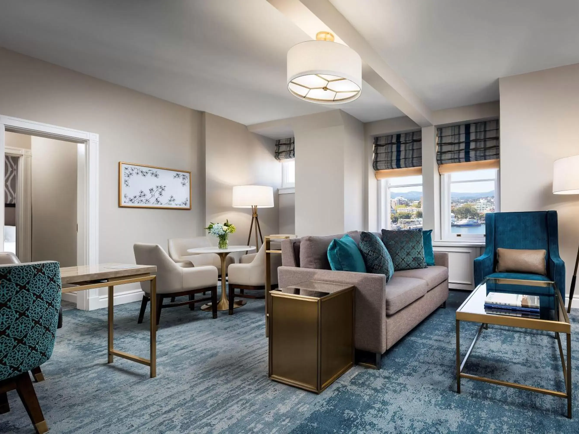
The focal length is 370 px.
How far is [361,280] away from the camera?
2.35 meters

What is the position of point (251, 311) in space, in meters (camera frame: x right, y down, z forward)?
(-0.39, 0.99, 3.81)

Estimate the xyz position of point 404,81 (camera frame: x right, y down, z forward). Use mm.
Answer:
(1323, -1556, 4187)

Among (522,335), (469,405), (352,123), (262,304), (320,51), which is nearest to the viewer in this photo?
(469,405)

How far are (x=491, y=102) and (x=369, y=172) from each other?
192cm

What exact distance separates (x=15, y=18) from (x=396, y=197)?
5085 millimetres

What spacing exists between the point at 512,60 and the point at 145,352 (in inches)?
168

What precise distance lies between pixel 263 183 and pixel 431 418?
506 cm

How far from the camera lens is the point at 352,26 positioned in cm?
300

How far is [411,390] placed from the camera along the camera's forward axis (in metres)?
1.98

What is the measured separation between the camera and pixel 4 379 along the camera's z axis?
1428 millimetres

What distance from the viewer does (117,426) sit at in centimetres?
166

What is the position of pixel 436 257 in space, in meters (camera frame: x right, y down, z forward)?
(1.62, 0.44, 4.00)

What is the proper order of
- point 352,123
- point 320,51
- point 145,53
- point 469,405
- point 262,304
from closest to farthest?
point 469,405 → point 320,51 → point 145,53 → point 262,304 → point 352,123

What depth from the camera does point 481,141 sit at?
505 centimetres

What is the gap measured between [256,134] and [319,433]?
5.33 metres

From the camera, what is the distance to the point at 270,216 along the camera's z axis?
643 centimetres

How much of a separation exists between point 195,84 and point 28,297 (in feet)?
11.1

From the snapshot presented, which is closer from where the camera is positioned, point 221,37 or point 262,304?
point 221,37

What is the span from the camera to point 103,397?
1.94 meters

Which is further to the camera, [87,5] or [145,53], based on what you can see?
[145,53]

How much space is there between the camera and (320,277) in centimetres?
252

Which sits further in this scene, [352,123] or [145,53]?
[352,123]
